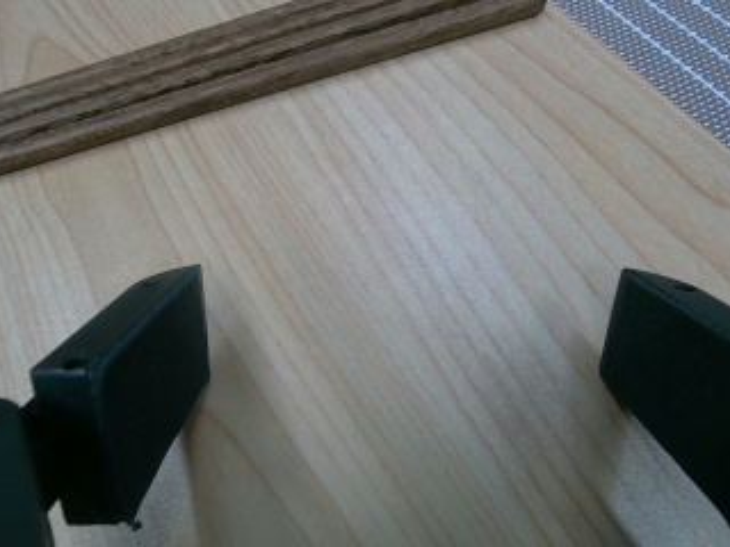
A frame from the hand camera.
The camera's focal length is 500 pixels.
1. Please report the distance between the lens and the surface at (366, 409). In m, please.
Maybe 0.098 meters.
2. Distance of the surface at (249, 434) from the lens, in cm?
Looks like 9.5 centimeters.
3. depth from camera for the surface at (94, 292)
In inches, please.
4.3 inches, roughly.
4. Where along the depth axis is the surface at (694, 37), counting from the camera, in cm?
Depth: 14.8 centimeters.
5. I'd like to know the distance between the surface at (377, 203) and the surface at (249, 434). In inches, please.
Roughly 2.3 inches.
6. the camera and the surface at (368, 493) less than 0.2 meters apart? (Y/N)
Y
